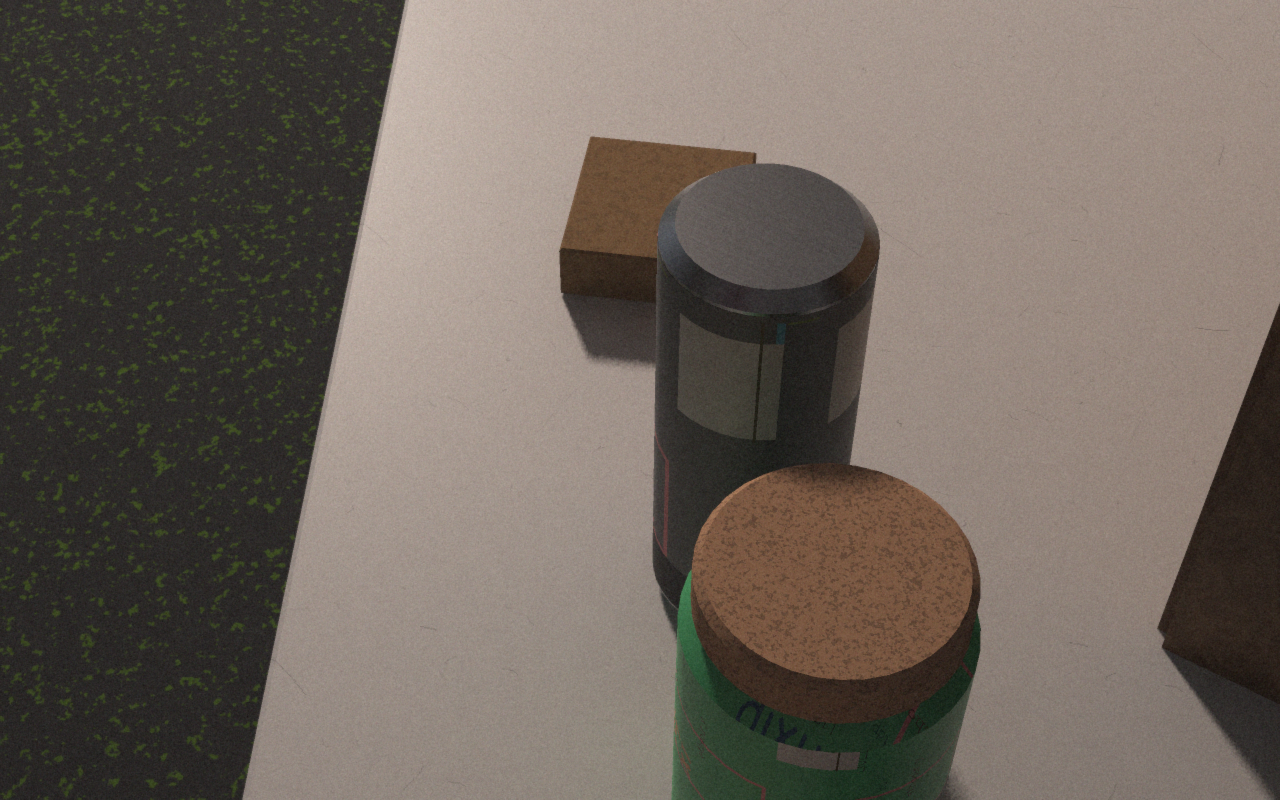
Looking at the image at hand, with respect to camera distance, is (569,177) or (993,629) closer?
(993,629)

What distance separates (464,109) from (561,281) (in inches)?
4.27

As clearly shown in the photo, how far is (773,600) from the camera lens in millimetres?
368

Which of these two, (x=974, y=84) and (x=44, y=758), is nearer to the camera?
(x=974, y=84)

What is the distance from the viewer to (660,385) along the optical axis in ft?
1.460

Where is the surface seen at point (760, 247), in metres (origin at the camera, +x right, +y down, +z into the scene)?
(0.028, -0.036, 0.410)

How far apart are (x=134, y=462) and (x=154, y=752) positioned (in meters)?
0.292

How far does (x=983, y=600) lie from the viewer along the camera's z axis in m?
0.507

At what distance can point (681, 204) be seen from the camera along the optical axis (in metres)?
0.420

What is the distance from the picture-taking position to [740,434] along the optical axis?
1.417 feet

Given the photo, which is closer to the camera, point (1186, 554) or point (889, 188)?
point (1186, 554)

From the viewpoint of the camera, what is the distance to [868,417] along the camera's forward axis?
55.5 cm

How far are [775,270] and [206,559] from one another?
3.600ft

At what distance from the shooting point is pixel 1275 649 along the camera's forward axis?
0.470 m

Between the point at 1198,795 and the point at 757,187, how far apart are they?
200 mm

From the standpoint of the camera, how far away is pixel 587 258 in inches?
22.78

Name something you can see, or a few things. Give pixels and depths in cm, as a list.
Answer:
- jar [824, 642]: 36.1 cm

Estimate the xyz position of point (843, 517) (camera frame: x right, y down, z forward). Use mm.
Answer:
(44, 26, 383)
